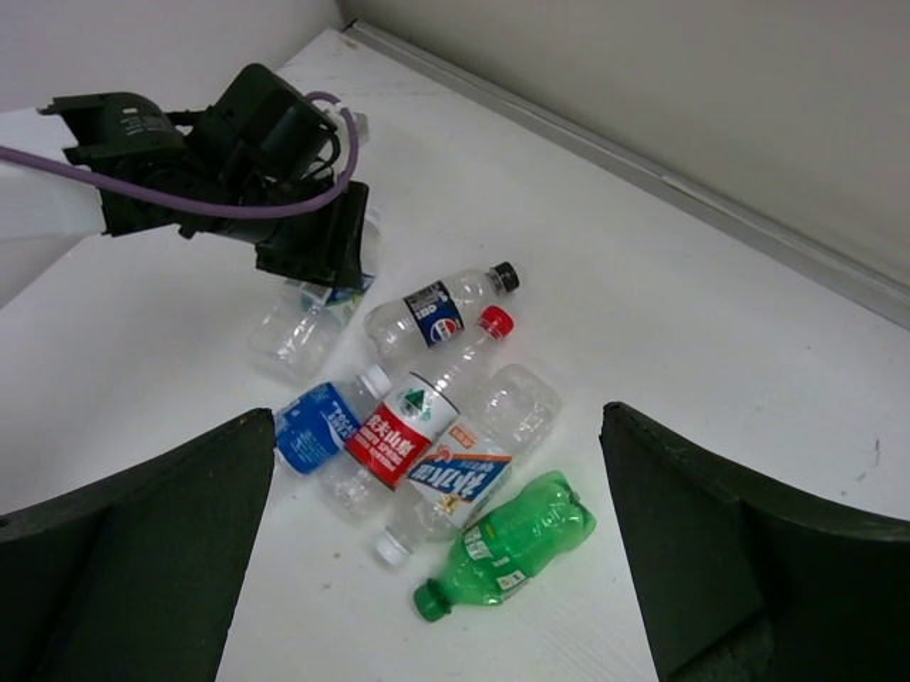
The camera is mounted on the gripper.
true width of the green bottle located at (509, 546): 5.8 centimeters
spatial distance the green bottle located at (509, 546) to the red label located at (387, 446): 12.8 centimeters
the green bottle located at (509, 546) length estimate: 15.7 centimeters
the red label located at (387, 446) width: 5.4 centimeters
camera depth of the white cap located at (393, 553): 45.7 centimeters
